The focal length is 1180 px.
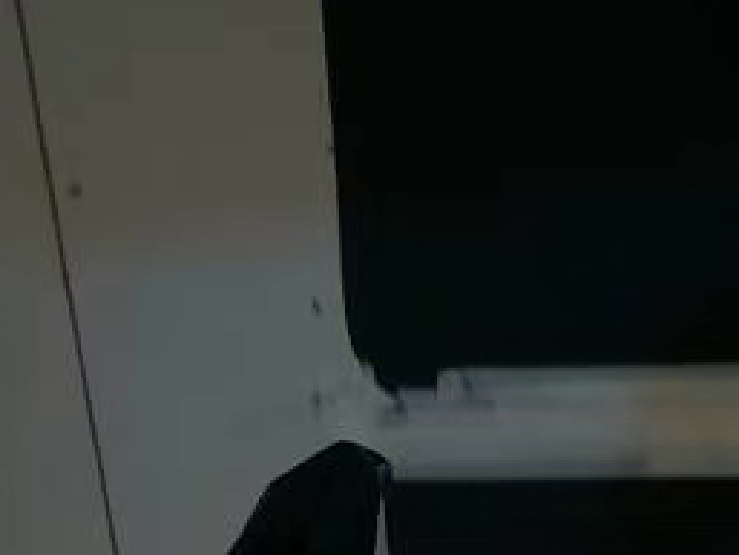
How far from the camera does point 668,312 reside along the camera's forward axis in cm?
51.6

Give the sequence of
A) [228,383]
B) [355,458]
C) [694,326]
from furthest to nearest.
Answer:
[228,383] > [694,326] > [355,458]

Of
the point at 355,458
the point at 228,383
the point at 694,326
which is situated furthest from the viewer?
the point at 228,383

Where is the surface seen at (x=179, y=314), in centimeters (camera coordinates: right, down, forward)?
(-9.3, 1.9, 60.9)

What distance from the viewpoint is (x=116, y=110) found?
0.590m

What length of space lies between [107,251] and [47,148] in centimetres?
5.8

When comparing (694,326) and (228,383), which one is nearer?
(694,326)

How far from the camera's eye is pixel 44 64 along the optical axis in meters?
0.597

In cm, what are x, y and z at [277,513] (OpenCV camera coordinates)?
(-0.7, 1.8, 9.1)

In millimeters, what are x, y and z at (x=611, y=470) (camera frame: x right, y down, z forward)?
(114, 91, 548)

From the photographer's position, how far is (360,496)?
0.323 feet

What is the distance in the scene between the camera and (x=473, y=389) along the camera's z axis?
1.840 feet

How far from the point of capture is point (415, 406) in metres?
0.574

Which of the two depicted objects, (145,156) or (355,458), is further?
(145,156)

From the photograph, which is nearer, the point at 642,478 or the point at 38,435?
the point at 642,478

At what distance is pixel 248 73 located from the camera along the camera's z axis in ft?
1.840

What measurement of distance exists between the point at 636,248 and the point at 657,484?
11.5cm

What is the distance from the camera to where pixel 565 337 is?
537mm

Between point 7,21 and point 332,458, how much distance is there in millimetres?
543

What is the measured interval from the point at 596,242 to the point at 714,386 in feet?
0.278

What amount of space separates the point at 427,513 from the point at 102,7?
0.943ft

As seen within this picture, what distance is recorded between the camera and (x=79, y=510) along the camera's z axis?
66.7 cm

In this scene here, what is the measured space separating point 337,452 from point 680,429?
1.506 feet
